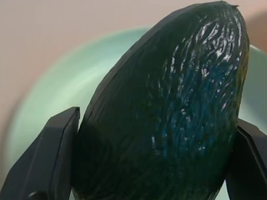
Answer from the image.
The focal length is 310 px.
Pixel 220,105 is at a depth of 9 centimetres.
Pixel 183,63 is at a depth of 9 centimetres.
Pixel 131,188 is at a depth of 9 centimetres.
Pixel 122,151 is at a depth of 9 centimetres.
Pixel 32,165 is at a depth of 8 centimetres.
